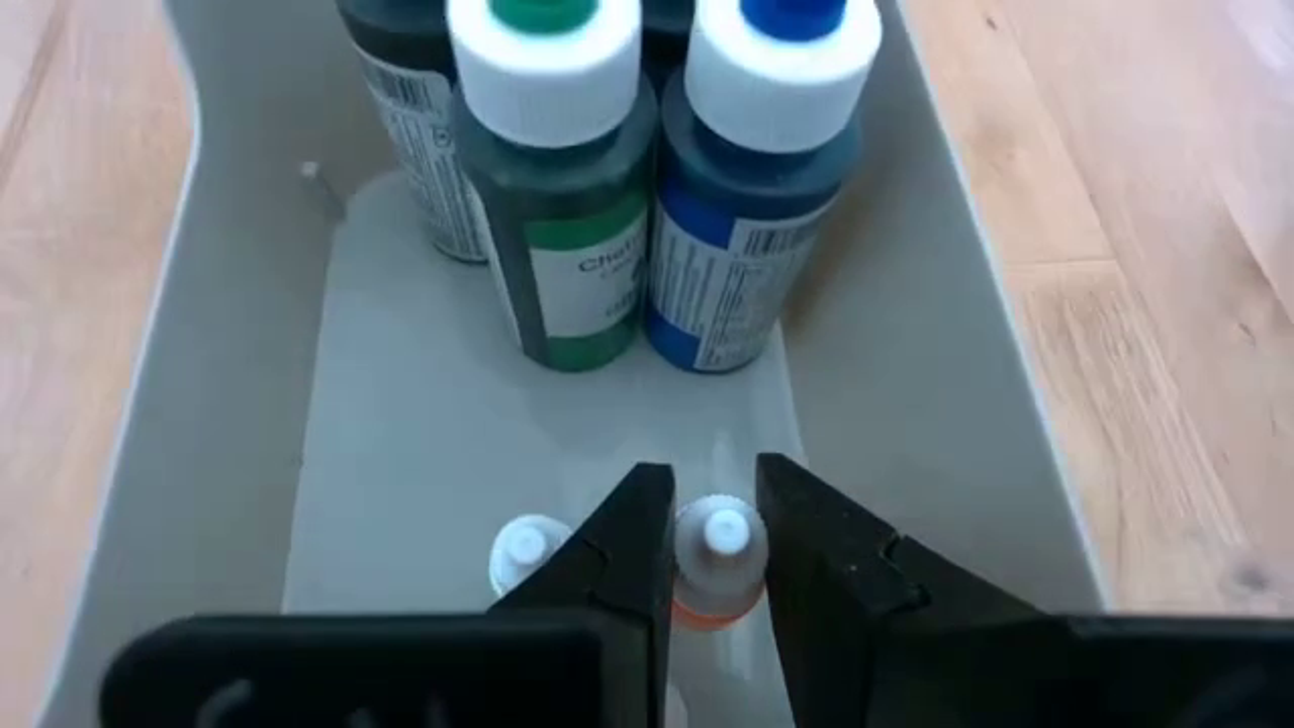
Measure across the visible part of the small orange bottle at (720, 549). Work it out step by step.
Real size ≈ 2.0 cm
Edge pixels: (720, 496), (720, 627)
Size in pixels = 627 - 496 = 131 px
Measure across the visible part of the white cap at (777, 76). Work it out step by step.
Real size ≈ 2.6 cm
Edge pixels: (686, 76), (866, 76)
Size in pixels = 866 - 686 = 180 px
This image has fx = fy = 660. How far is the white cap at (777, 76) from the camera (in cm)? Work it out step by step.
Depth = focal length · real size / size in pixels = 660 · 2.6 / 180 = 9.5 cm
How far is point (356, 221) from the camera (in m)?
0.185
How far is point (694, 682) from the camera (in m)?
0.144
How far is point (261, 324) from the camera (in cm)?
14.5
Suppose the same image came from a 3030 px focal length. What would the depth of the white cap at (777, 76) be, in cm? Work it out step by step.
Depth = focal length · real size / size in pixels = 3030 · 2.6 / 180 = 43.8 cm
